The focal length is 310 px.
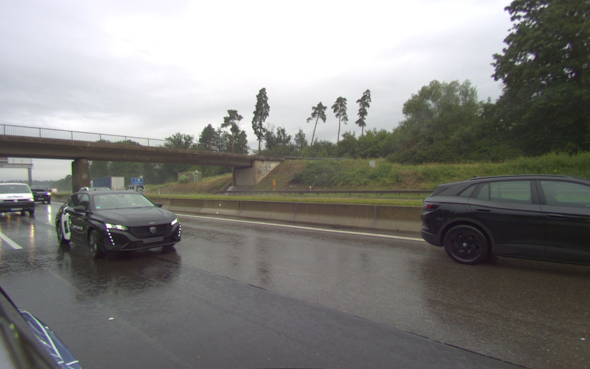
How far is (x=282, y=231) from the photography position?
515 inches

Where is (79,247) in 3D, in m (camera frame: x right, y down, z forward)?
(-5.22, 1.55, 7.59)

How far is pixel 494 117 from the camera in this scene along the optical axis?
3948 cm

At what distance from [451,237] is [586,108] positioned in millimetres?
41540

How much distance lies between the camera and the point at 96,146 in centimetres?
3381

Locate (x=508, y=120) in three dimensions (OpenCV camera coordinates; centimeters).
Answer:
(3179, -895, 4474)

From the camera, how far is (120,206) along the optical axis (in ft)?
28.5

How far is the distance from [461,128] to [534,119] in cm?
823

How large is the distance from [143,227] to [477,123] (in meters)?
45.5

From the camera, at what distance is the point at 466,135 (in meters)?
41.8

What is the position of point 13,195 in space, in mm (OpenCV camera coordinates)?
(-16483, 696, 18220)

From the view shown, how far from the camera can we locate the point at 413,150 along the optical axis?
44.8 meters

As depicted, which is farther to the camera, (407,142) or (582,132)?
(407,142)

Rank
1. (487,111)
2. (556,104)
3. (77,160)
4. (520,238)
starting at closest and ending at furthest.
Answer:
(520,238) → (556,104) → (77,160) → (487,111)

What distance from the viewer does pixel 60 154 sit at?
3272cm

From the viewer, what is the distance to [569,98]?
103 feet

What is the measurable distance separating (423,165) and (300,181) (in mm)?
17415

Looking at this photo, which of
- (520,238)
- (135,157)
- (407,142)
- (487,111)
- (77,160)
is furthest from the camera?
(407,142)

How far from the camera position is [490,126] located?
4274cm

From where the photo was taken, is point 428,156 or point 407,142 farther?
point 407,142

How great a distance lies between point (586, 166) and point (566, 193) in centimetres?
3031

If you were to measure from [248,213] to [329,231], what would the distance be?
17.7ft
